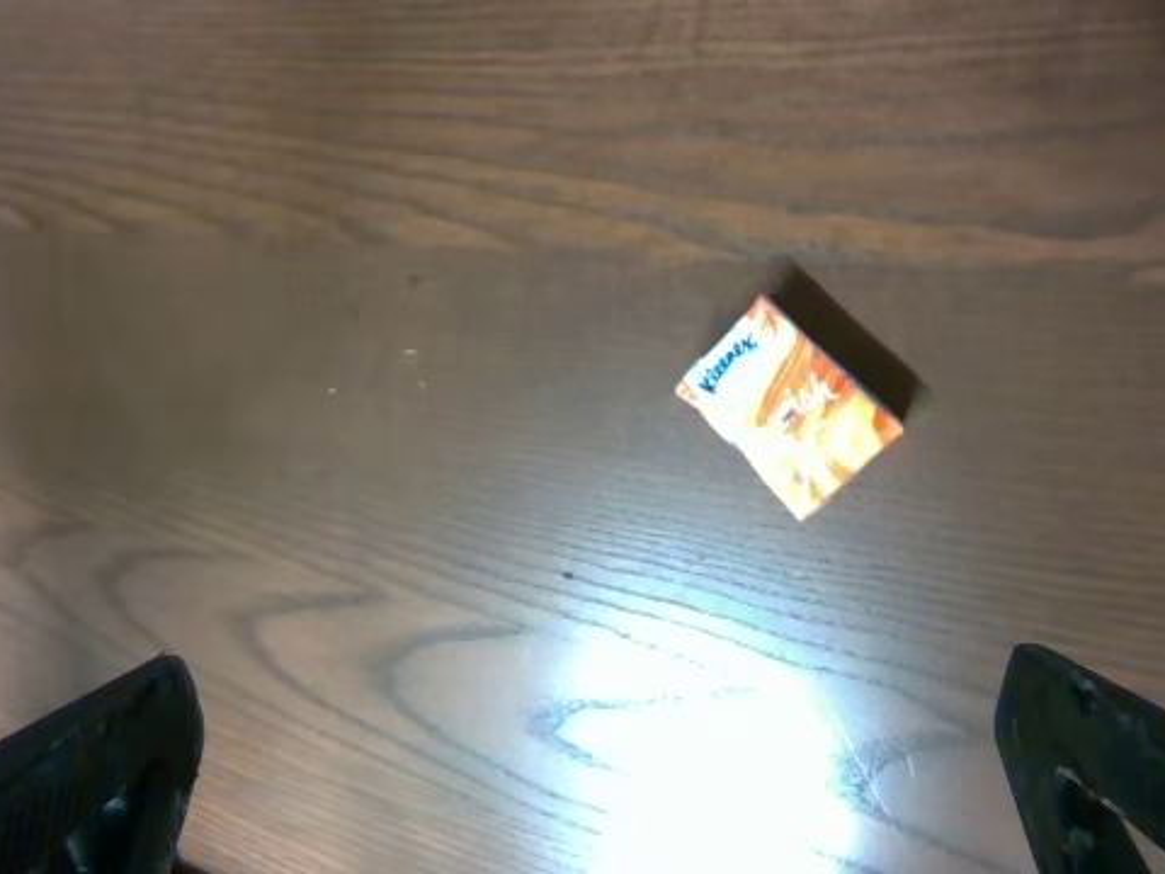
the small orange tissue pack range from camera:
29.5 cm.
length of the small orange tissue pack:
6.8 cm.
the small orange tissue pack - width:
4.7 cm.
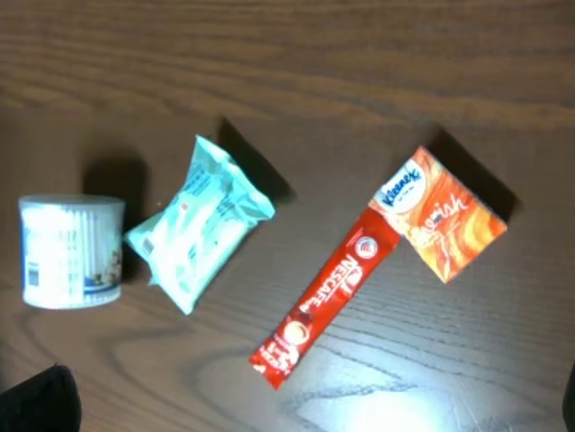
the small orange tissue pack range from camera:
29.5 cm.
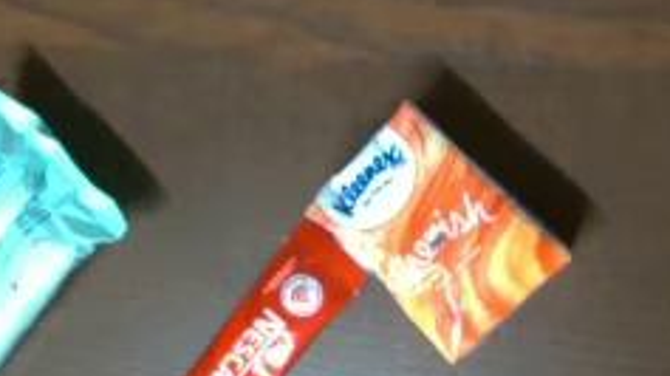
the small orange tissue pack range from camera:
29.4 cm.
